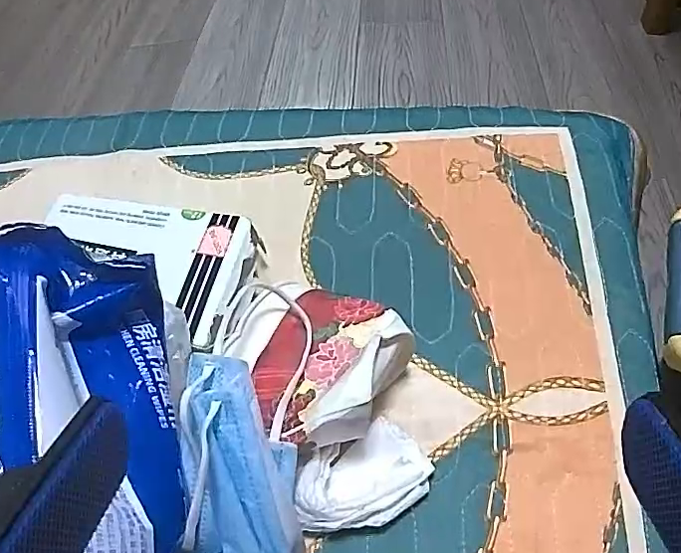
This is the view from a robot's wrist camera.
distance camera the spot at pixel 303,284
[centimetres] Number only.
30.3

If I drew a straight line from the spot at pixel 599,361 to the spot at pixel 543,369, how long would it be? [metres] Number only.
0.027

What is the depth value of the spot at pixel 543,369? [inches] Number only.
10.2

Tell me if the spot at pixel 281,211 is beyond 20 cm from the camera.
Yes

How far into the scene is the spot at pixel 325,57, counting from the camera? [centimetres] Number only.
78.1

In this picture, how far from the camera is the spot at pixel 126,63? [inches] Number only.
32.8

